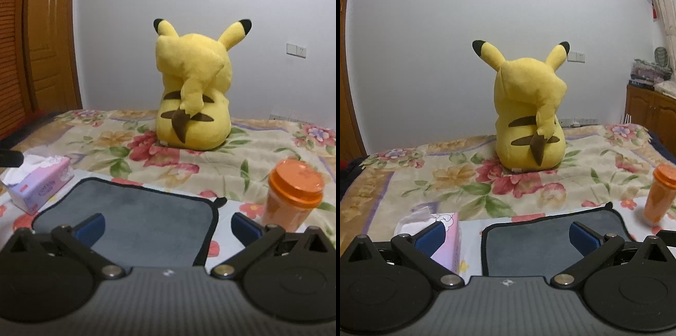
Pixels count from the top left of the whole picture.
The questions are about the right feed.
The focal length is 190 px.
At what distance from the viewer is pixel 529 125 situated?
1.811 ft

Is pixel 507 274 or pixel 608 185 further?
pixel 608 185

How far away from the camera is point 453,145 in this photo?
2.624ft

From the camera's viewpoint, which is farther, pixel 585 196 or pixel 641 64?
pixel 641 64

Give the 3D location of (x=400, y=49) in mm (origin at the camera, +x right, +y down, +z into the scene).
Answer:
(-832, -941, 1117)

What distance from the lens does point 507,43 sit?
125.1cm

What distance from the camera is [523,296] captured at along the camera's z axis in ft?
0.163

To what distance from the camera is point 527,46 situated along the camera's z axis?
1282mm

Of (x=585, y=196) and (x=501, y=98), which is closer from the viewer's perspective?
(x=585, y=196)

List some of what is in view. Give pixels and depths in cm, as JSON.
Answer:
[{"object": "yellow plush toy", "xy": [530, 116], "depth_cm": 54.6}]

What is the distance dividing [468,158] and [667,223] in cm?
67.3

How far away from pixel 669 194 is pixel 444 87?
4.942ft

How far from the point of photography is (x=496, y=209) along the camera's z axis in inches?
18.34

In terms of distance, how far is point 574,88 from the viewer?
1491 mm

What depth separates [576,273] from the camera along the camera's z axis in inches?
2.39

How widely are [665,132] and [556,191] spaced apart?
1.323m

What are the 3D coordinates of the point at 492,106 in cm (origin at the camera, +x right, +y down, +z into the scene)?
(-12.3, -49.7, 148.0)

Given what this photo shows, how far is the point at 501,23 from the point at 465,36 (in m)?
0.290
